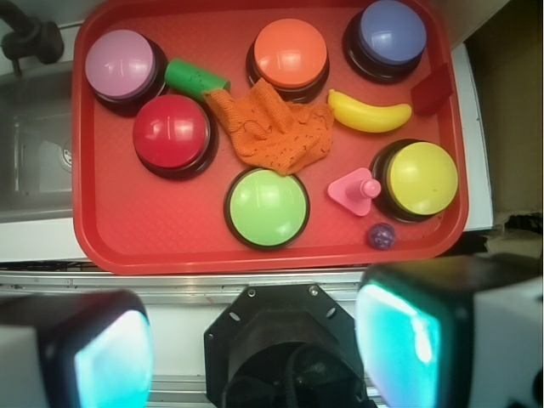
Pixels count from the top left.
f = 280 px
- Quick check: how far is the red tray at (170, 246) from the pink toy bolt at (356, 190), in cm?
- Approx. 19.3 cm.
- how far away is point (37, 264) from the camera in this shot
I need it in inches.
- Approx. 11.3 in.
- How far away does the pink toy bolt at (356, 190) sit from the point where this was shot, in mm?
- Approx. 265 mm.
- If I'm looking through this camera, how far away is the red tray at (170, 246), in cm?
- Approx. 28.7 cm.
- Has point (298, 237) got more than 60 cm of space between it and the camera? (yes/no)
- No.
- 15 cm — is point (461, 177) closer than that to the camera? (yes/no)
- No.
